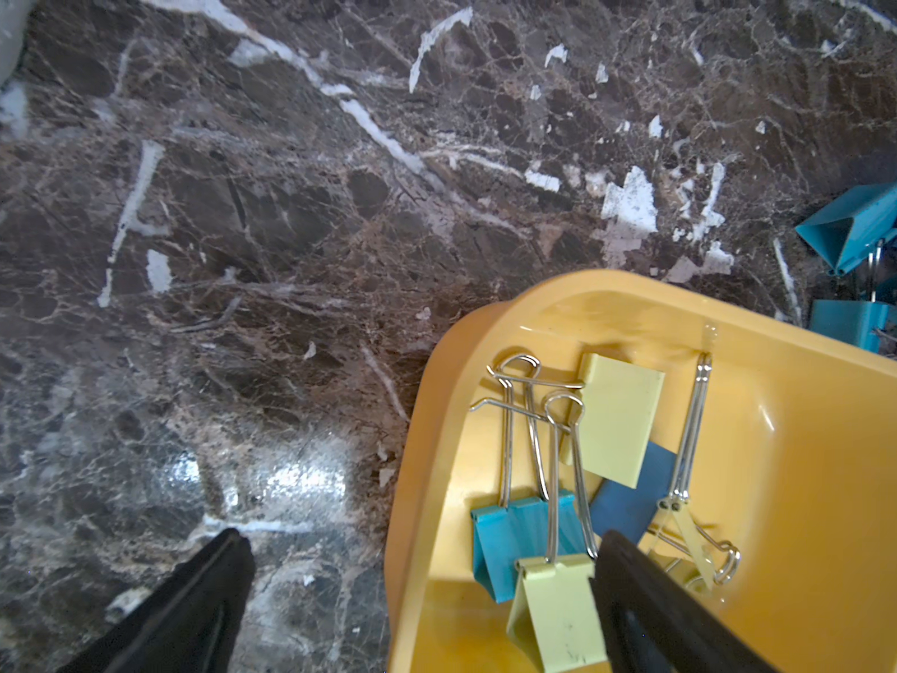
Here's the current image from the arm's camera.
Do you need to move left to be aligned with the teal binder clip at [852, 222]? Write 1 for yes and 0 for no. 0
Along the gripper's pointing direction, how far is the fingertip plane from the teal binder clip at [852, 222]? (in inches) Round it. Something like 6 inches.
